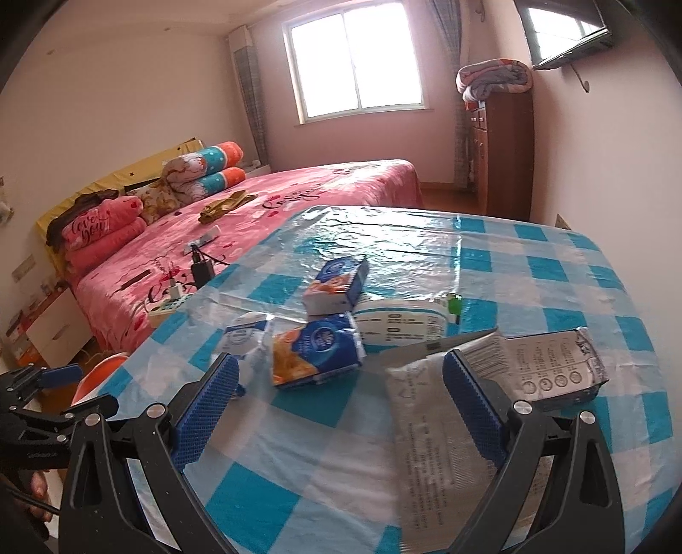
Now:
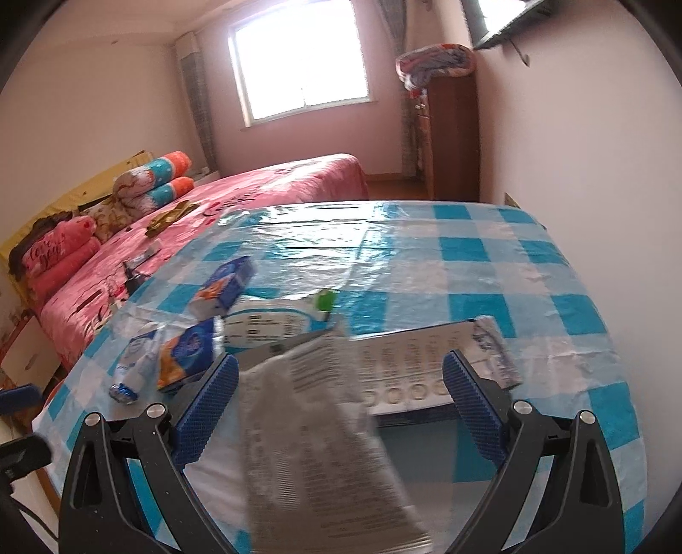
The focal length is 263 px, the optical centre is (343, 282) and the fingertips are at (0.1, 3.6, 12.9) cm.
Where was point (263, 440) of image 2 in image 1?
[431, 431]
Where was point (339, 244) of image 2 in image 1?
[440, 252]
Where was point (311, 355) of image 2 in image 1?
[480, 352]
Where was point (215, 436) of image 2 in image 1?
[350, 433]
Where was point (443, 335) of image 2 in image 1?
[558, 340]
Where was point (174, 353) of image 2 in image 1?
[296, 347]
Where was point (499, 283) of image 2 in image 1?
[579, 302]
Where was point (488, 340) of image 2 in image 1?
[587, 346]
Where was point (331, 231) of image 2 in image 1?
[429, 239]
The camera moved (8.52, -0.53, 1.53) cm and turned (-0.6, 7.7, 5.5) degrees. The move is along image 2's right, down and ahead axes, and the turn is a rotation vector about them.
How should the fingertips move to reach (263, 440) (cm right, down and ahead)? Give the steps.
Match in image 1: (431, 431)
Lens distortion: too large to triangulate
Estimated depth ≈ 11.9 cm
Right of the camera ≈ -4.4 cm
Down from the camera ≈ 8.6 cm
From the fingertips = (right, down, depth) - fingertips = (-4.4, 8.6, 11.9) - (0.1, 3.6, 12.9) = (-4.5, 5.0, -1.0) cm
Is that point where the fingertips would close? no
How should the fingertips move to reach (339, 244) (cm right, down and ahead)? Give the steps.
Match in image 1: (440, 252)
Lens distortion: too large to triangulate
Estimated depth ≈ 33.3 cm
Right of the camera = (x - centre x) * depth / focal length = (339 - 343) * 33.3 / 263 = -0.5 cm
Down from the camera = (y - centre y) * depth / focal length = (244 - 282) * 33.3 / 263 = -4.8 cm
From the fingertips = (right, down, depth) - fingertips = (-0.5, -4.8, 33.3) - (0.1, 3.6, 12.9) = (-0.6, -8.4, 20.4) cm
Is that point where the fingertips would close? no
